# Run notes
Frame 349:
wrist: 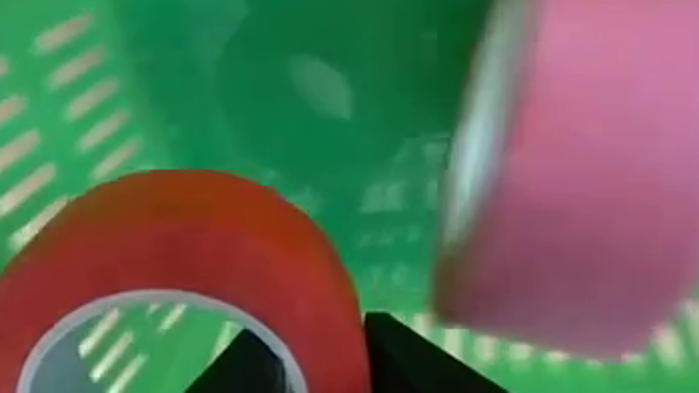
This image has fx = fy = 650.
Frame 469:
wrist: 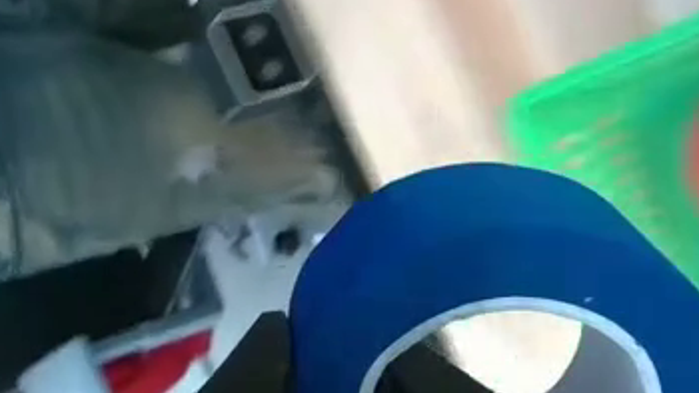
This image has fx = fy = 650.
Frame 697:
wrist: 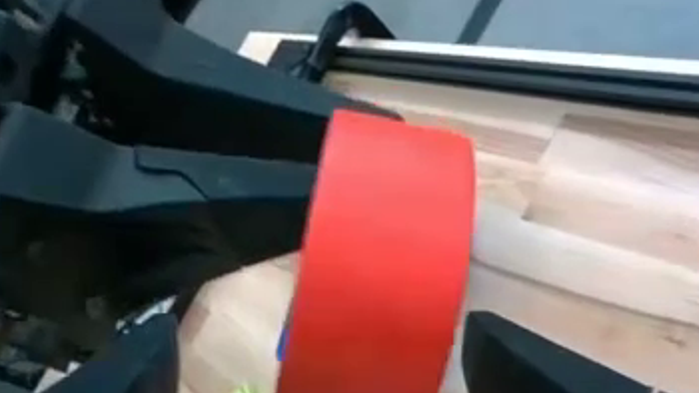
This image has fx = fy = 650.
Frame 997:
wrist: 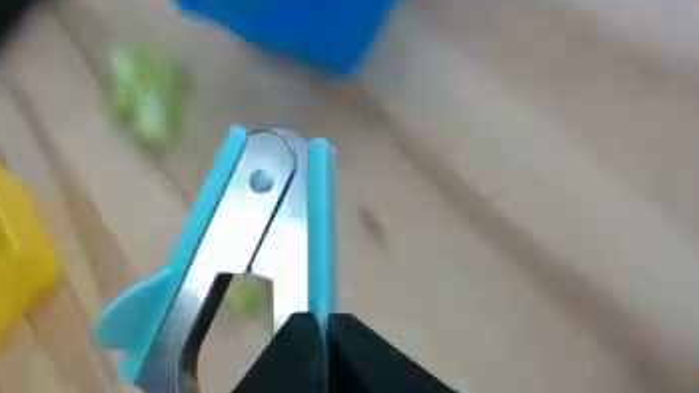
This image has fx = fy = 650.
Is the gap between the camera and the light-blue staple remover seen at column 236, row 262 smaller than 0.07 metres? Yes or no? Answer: no
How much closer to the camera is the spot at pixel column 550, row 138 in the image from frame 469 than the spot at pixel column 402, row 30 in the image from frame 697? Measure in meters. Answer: 1.87 metres
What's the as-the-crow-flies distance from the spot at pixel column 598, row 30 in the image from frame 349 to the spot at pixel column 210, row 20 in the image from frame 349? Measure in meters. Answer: 0.08 metres
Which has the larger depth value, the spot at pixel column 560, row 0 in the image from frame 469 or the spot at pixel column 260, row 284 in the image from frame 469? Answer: the spot at pixel column 260, row 284 in the image from frame 469
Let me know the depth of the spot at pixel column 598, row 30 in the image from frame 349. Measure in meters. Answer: 0.09 metres
